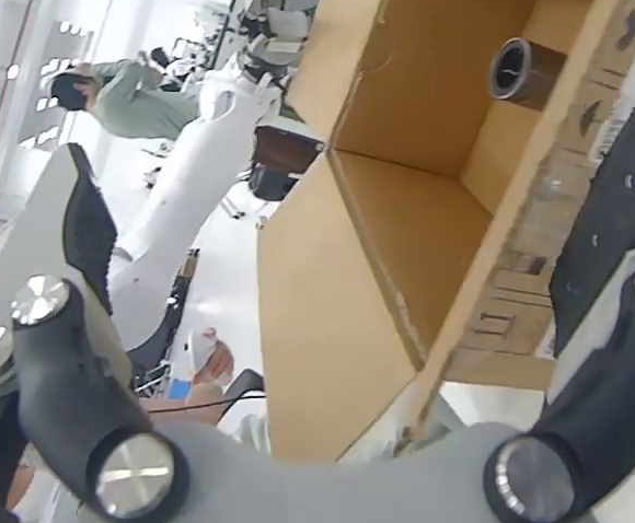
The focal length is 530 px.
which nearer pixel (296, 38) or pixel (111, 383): pixel (111, 383)
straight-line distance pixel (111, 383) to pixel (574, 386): 6.1 centimetres
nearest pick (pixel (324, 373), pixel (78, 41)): pixel (324, 373)
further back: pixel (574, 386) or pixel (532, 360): pixel (532, 360)
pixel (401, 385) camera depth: 29.2 centimetres
